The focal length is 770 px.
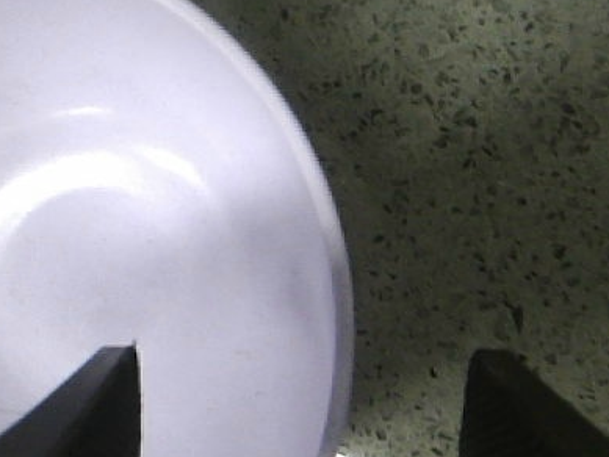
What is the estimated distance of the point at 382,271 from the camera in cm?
18.3

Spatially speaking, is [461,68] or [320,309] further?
[461,68]

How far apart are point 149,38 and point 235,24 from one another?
0.041 metres

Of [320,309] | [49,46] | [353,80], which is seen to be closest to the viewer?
[320,309]

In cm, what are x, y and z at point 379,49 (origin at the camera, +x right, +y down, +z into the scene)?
(1.8, -4.3, 18.5)

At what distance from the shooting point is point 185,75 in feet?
0.516

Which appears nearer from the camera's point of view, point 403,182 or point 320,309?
point 320,309

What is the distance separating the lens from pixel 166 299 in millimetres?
181

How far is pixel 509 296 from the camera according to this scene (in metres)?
0.179

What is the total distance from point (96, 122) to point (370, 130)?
0.209 feet

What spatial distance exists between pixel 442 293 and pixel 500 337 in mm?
16

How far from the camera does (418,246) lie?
18.2 centimetres

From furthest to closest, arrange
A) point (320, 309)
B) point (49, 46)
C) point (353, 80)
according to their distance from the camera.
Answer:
point (353, 80) > point (49, 46) > point (320, 309)

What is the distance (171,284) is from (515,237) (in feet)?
0.263

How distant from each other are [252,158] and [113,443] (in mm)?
69

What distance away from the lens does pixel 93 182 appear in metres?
0.184

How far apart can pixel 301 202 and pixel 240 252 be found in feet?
0.139

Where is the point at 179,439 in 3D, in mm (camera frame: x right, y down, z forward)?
(-28, 46, 173)

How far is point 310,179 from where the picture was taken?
0.418 ft

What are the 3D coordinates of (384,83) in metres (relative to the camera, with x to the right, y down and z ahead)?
(0.019, -0.034, 0.184)

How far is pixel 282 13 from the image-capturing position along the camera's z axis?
189 mm

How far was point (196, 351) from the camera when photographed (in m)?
0.178

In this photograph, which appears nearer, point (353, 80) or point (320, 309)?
point (320, 309)
